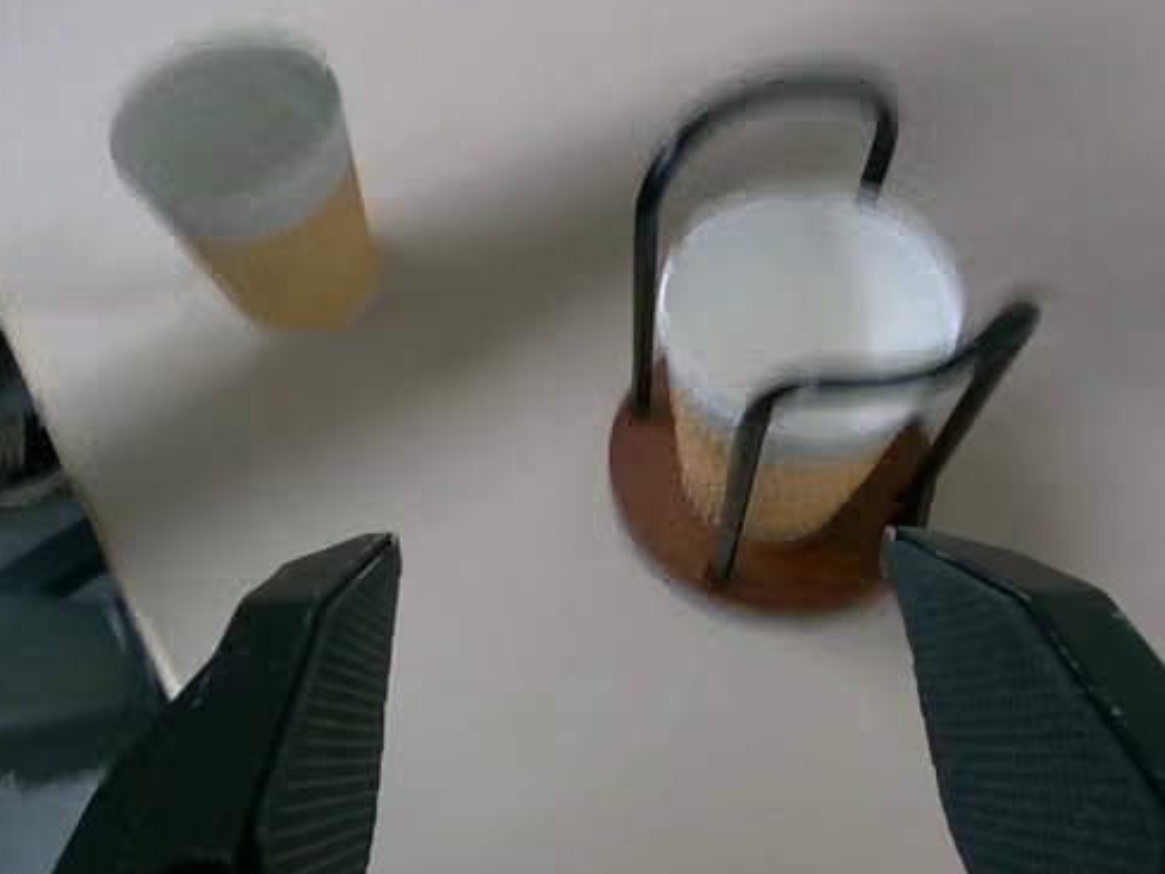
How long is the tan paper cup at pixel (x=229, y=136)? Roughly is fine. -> about 101 mm
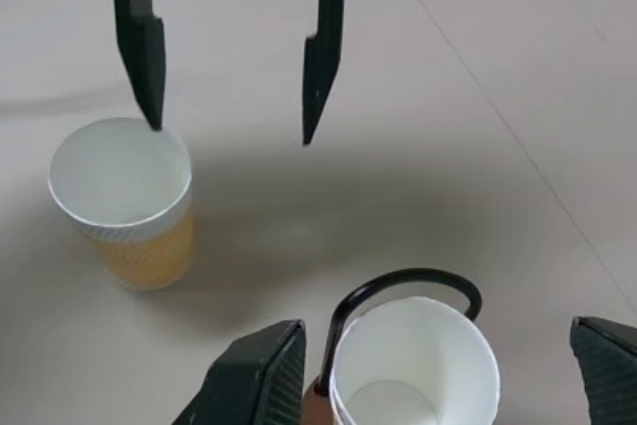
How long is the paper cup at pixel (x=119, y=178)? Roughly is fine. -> about 93 mm
